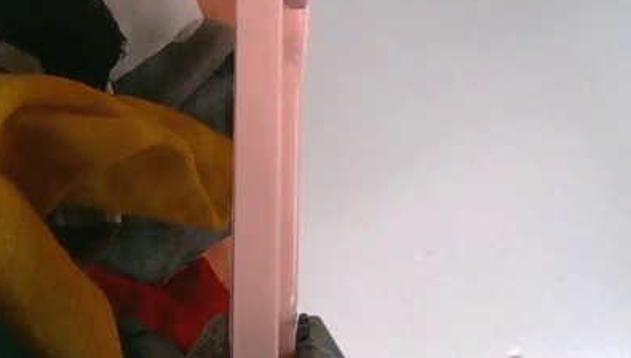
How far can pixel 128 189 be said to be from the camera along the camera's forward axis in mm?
209

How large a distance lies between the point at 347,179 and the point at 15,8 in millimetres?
209

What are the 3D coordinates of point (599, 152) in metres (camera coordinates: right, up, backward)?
(0.149, 0.013, -0.372)

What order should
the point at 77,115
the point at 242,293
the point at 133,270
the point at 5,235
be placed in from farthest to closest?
the point at 133,270, the point at 77,115, the point at 5,235, the point at 242,293

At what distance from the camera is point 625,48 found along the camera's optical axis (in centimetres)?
37.9

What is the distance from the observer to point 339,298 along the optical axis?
0.363 m

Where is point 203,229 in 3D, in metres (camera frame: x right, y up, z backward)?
(-0.039, -0.018, -0.235)

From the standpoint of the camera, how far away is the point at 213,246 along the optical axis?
248 mm

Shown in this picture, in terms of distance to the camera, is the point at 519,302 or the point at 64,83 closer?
the point at 64,83

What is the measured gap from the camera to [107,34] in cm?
21.0

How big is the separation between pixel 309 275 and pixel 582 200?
0.149 meters

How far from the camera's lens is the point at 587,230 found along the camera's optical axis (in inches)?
14.43

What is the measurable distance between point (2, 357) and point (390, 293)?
23.9 cm

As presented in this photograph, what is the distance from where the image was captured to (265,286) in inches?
4.32

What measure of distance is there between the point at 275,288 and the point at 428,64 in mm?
288

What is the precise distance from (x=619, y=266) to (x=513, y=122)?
0.305ft

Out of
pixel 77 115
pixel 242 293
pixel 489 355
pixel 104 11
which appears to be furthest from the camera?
pixel 489 355

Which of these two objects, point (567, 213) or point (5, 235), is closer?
point (5, 235)

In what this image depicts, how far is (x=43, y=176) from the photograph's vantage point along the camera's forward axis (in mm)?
184

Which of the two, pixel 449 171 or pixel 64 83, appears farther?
pixel 449 171

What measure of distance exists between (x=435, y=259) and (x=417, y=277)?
13mm

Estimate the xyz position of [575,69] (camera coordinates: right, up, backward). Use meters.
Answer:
(0.137, 0.057, -0.378)

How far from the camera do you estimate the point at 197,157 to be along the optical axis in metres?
0.207
